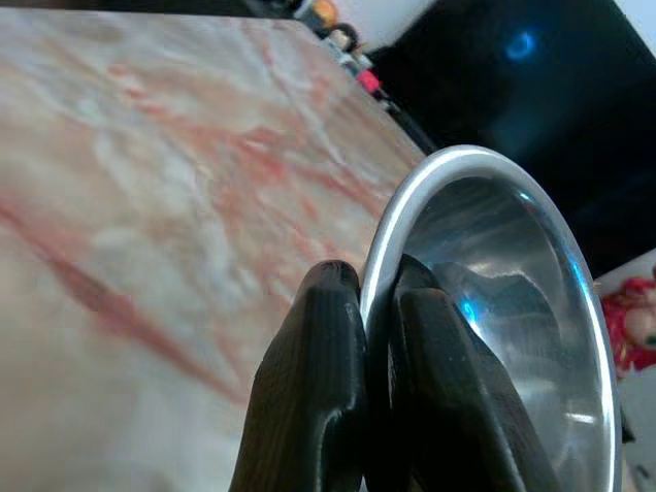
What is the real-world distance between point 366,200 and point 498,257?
0.39 metres

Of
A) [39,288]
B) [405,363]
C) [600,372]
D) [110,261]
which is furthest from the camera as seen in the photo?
[110,261]

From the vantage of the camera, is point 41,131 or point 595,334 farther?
point 41,131

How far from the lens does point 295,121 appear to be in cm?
52.6

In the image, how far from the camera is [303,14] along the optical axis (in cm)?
135.0

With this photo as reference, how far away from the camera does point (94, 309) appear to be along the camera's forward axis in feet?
0.71

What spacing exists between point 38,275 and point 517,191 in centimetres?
22.5

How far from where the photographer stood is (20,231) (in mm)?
219

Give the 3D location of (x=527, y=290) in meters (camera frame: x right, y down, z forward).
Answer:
(0.074, 0.017, 0.155)

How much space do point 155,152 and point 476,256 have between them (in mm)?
260

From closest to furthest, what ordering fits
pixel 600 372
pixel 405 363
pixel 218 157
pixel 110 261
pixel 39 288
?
pixel 405 363, pixel 600 372, pixel 39 288, pixel 110 261, pixel 218 157

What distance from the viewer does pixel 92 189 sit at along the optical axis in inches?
10.27

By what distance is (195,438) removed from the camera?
0.711 feet

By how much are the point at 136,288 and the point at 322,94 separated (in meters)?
0.49

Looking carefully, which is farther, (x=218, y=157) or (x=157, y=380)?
(x=218, y=157)

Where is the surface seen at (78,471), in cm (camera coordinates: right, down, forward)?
(-10.5, 9.5, 17.5)

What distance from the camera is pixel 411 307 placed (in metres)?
0.07

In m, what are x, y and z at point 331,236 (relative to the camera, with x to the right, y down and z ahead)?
(0.003, -0.009, 0.419)

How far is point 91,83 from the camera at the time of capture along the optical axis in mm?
315

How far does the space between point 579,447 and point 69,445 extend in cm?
20.0

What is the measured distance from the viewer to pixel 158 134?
1.086 ft

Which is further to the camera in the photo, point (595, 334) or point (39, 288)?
point (39, 288)

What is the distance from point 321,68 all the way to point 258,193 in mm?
440
